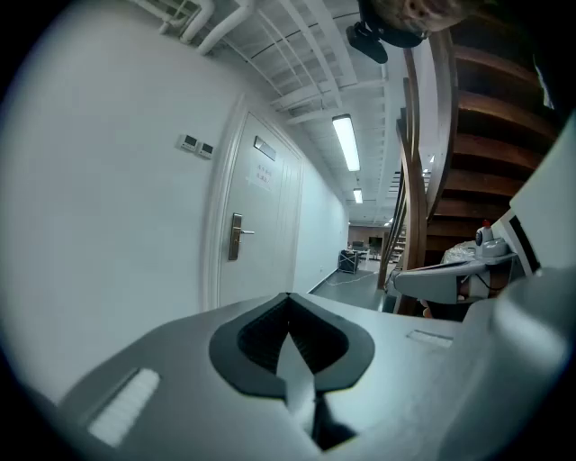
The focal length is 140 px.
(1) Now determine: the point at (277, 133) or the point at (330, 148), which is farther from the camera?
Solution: the point at (330, 148)
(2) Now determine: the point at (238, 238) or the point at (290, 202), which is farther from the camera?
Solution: the point at (290, 202)
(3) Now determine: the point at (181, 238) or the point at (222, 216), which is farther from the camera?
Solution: the point at (222, 216)
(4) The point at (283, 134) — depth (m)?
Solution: 1.28 meters
